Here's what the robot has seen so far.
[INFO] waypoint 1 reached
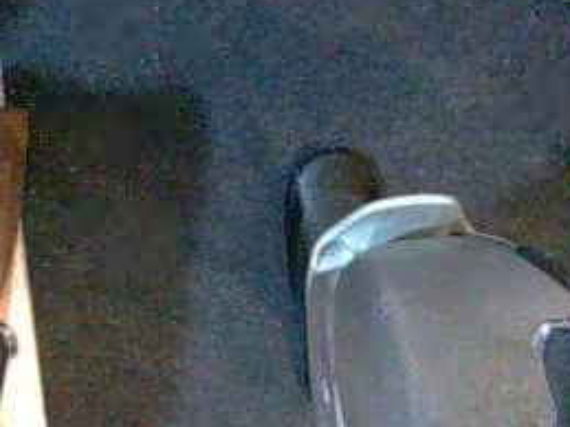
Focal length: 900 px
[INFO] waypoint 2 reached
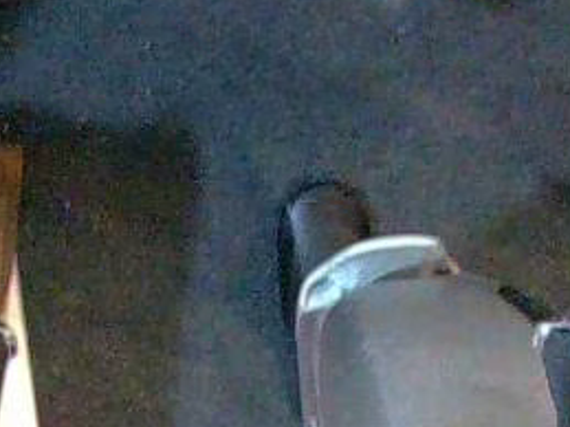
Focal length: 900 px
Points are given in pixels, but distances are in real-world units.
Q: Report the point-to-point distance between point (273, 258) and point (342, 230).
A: 0.060m
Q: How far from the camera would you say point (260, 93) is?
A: 0.624m
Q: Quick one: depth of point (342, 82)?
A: 0.625m
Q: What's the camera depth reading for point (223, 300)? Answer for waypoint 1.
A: 0.637m
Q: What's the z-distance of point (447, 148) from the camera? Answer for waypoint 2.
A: 0.640m
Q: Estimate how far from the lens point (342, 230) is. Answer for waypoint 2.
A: 0.606m
